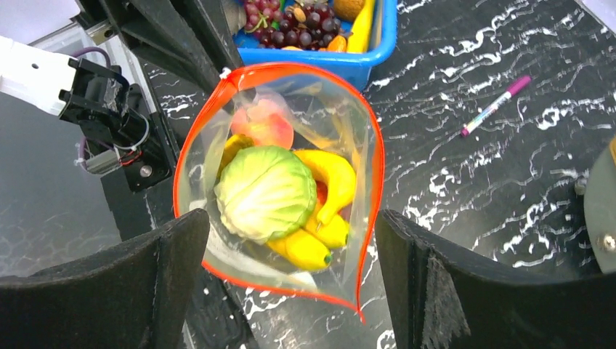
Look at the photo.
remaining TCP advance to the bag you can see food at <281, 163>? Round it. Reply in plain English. Along where the gripper points, the separation between its tips and the bag you can see food at <281, 163> is 4 inches.
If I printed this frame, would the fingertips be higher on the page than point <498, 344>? Yes.
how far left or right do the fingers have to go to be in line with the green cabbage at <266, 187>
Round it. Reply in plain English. The sideways correction needed to align the end effector with the green cabbage at <266, 187> is 1 inch left.
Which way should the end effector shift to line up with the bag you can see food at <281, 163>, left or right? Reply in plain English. To line up with the bag you can see food at <281, 163>, the gripper must shift left.
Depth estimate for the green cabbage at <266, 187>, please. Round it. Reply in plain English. The camera depth at the green cabbage at <266, 187> is 11 inches.
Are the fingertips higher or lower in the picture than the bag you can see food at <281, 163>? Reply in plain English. In the picture, the fingertips appear lower than the bag you can see food at <281, 163>.
